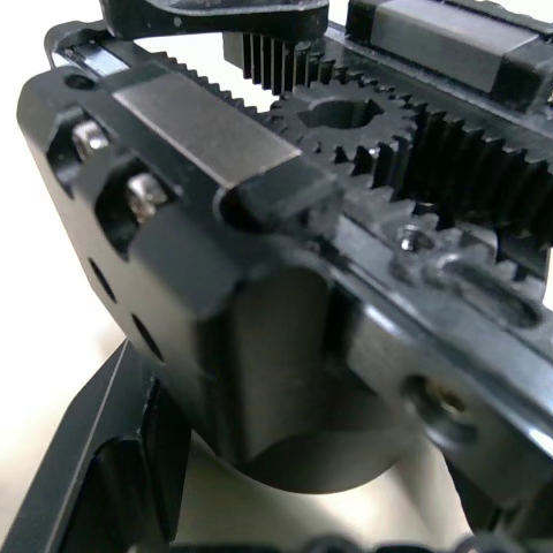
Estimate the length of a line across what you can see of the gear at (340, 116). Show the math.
Physical span ≈ 1.9 cm
Edges: (295, 88), (407, 159)
Span in pixels = √((407 - 295)² + (159 - 88)²) = 133 px
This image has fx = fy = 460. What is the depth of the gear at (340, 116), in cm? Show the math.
Depth = focal length · physical span / span in pixels = 460 · 1.9 / 133 = 6.6 cm
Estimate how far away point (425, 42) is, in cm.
6.5
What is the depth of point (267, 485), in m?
0.084
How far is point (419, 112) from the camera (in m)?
0.063
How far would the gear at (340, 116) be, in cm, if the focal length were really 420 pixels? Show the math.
Depth = focal length · physical span / span in pixels = 420 · 1.9 / 133 = 6.0 cm
